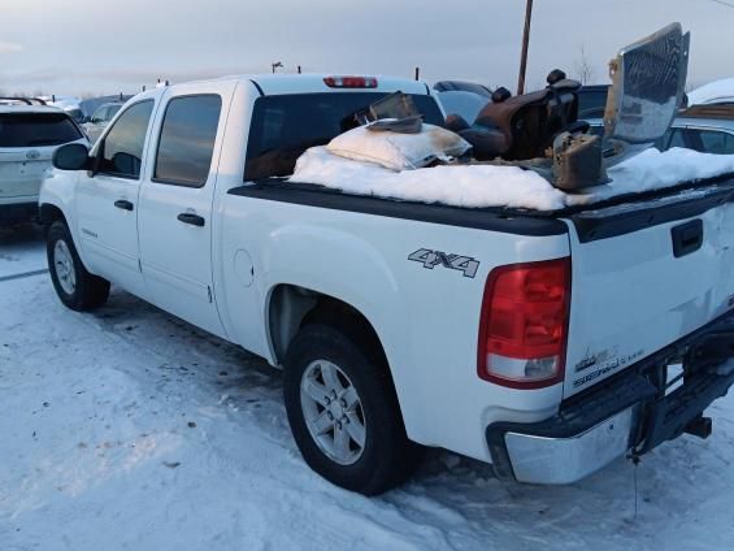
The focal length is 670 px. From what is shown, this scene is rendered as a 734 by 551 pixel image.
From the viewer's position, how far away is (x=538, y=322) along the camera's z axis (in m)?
2.16

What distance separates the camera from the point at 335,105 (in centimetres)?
397

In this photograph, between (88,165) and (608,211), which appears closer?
(608,211)

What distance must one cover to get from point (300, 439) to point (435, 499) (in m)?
0.71

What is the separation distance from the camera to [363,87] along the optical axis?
413 cm

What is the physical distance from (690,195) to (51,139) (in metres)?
7.95

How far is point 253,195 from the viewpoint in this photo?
3246 millimetres

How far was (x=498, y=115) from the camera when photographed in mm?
3525

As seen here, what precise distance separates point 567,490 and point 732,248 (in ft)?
4.30

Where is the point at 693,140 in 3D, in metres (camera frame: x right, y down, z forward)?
(2.82, -1.16, 5.73)

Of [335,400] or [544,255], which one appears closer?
[544,255]

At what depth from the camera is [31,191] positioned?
811cm

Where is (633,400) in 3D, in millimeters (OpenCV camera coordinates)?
(932, 439, 2346)

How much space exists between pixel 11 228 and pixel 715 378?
9.53m

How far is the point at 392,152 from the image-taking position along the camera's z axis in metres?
3.14

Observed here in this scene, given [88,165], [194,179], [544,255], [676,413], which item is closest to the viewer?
[544,255]

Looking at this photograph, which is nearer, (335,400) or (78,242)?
(335,400)

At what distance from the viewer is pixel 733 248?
2918 millimetres

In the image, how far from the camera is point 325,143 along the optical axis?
3859 mm

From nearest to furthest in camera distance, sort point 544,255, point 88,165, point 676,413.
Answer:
point 544,255 → point 676,413 → point 88,165

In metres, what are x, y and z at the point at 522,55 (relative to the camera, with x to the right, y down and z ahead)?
(5.23, -7.39, 22.36)

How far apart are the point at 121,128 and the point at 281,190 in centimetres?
213

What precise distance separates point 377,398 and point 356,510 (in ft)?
1.87
